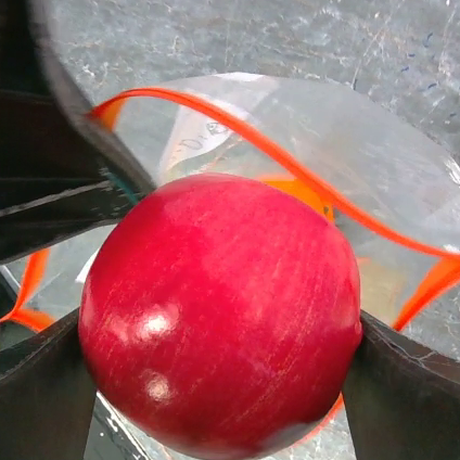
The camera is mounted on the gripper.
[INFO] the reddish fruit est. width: 0.071 m
